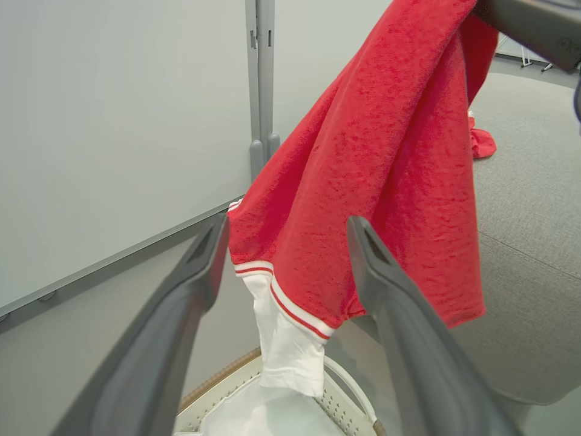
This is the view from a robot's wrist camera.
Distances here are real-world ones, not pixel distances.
The segment joining point (330, 155) and point (528, 350) has a length of 412 millimetres.
Between point (281, 290) and point (528, 350), the nearer to the camera turns out to be point (281, 290).
In this image, the depth of point (330, 155) is roughly 185 millimetres.
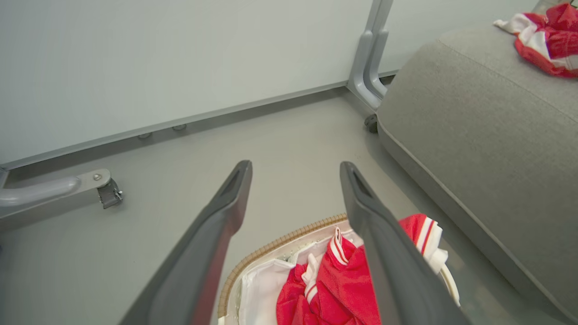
The segment joining point (276, 252) and point (451, 162) has a length of 361 millimetres.
Between point (266, 181) and point (283, 314), the nearer to the camera turns out to be point (283, 314).
In this image, the depth of point (271, 279) is roughly 346 millimetres.
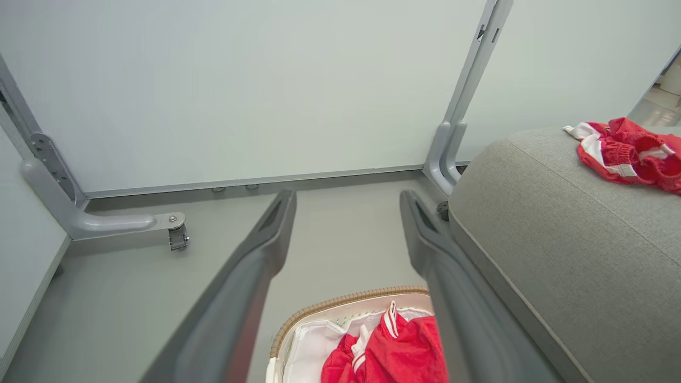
The segment joining point (253, 23) and point (193, 191) has a length of 491 millimetres.
Between point (563, 254) and point (624, 298), the nearer to the camera turns out to be point (624, 298).
In this image, the depth of point (159, 283) is roughly 525 millimetres.
